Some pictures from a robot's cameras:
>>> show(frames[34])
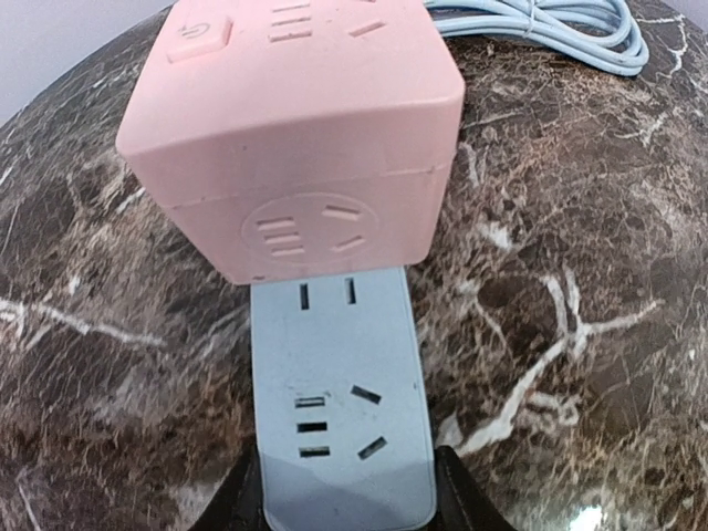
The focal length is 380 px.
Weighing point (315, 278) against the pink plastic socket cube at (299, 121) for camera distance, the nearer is the pink plastic socket cube at (299, 121).
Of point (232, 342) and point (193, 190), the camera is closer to point (193, 190).
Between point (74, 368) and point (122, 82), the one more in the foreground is point (74, 368).
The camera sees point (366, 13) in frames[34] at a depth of 6.2 centimeters.
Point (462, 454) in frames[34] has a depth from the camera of 10.6 centimeters.
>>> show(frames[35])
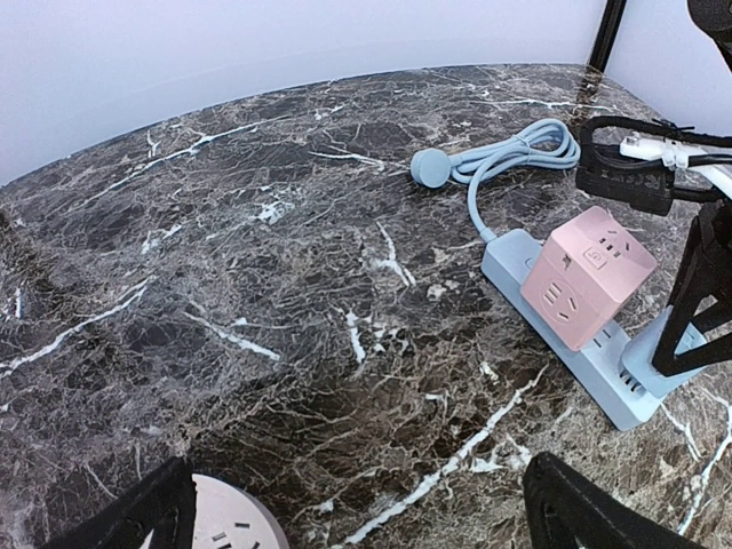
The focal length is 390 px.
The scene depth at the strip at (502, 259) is 27.2 centimeters.
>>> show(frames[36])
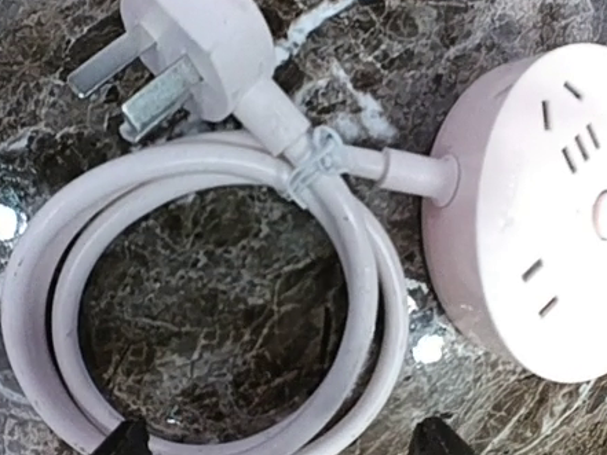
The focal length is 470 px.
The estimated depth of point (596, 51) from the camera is 11.4 centimeters.
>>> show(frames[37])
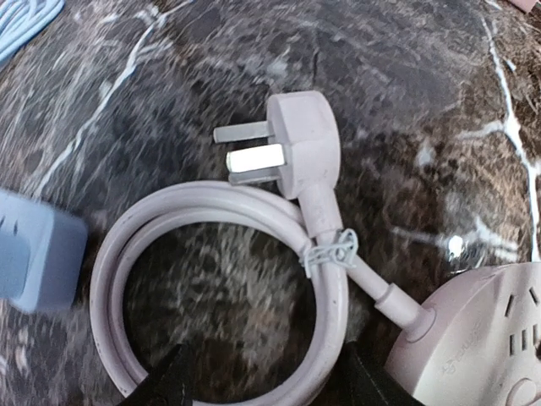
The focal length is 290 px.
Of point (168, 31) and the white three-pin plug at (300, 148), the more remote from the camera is point (168, 31).
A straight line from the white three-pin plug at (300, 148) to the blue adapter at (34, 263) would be 10.6 centimeters long.
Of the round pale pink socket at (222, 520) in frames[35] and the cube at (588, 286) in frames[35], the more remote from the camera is the cube.
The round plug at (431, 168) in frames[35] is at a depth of 34.5 centimeters.
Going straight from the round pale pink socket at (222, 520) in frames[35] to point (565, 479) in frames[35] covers 16.7 centimeters.
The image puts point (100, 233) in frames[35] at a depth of 32.8 centimeters.
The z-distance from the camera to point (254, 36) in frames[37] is 13.9 centimeters.
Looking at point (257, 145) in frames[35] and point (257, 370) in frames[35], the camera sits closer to point (257, 370) in frames[35].
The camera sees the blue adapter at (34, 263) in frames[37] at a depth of 8.5 centimeters.
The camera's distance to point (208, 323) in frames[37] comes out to 10.3 centimeters.
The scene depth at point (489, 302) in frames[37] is 6.9 centimeters.
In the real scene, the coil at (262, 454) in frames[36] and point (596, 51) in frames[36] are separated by 14.8 centimeters, point to point.
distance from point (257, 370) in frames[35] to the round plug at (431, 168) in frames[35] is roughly 22.9 centimeters
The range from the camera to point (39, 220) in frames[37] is 9.0 centimeters.
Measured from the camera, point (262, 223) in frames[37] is 9.7 centimeters away.
